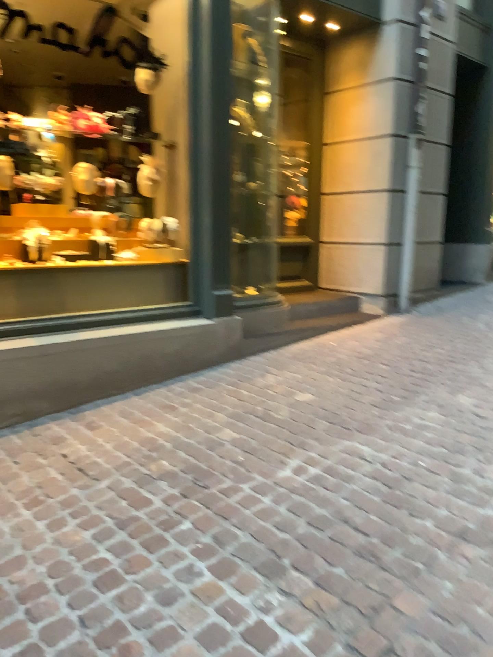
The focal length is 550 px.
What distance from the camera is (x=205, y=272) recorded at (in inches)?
152

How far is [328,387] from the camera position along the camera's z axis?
3438mm

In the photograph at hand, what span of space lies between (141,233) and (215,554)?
2.76m

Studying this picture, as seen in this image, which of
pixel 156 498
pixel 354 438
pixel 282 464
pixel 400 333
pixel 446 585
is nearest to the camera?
pixel 446 585

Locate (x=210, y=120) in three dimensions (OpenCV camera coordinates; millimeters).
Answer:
(-237, -1362, 3717)

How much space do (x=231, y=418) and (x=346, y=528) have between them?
1.15 meters

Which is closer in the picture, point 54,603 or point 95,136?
point 54,603

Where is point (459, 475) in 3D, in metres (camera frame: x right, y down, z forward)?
(0.92, 0.66, 2.35)

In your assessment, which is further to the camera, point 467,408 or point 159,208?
point 159,208

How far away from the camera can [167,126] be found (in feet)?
13.6

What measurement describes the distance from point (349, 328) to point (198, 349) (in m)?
1.50

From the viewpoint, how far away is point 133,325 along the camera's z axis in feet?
11.8

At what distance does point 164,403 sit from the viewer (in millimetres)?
3312

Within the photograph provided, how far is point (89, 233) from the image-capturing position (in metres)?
3.94

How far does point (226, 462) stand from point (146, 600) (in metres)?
0.90

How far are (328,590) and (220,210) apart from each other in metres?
2.70

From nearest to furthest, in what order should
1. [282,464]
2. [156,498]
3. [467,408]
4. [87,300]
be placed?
1. [156,498]
2. [282,464]
3. [467,408]
4. [87,300]

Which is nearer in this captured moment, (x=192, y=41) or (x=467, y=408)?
(x=467, y=408)

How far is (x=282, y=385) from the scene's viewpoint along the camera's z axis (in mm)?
3506

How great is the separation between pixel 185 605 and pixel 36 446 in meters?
1.44

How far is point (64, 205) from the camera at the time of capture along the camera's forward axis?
382 cm

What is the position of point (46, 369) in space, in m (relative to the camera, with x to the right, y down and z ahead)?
(-1.16, 0.28, 3.19)

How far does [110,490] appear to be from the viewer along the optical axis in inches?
92.2
